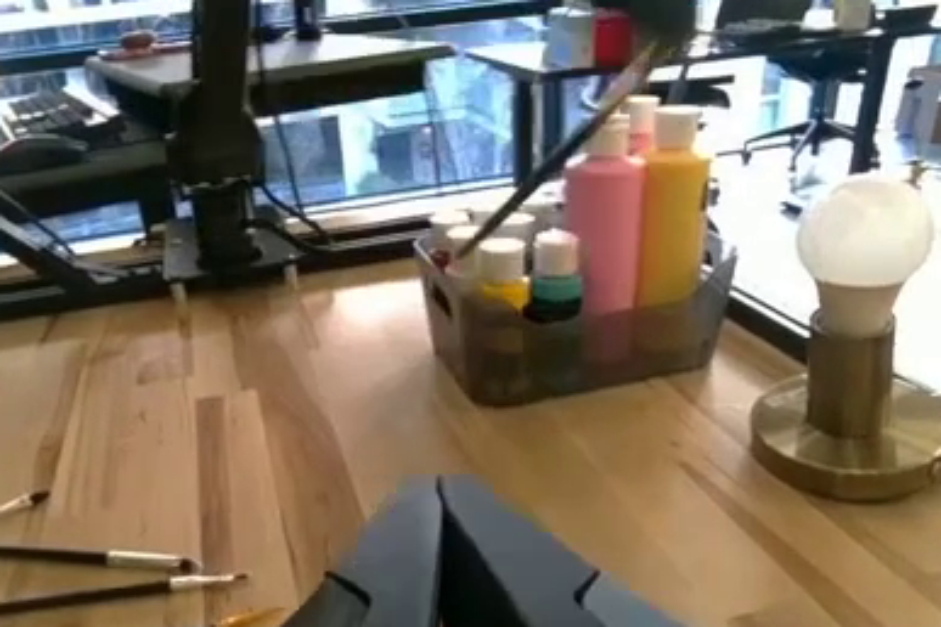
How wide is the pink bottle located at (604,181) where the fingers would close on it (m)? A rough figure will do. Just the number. 0.05
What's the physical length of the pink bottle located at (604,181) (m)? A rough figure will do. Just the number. 0.12
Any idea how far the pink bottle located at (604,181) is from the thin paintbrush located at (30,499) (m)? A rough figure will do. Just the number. 0.40
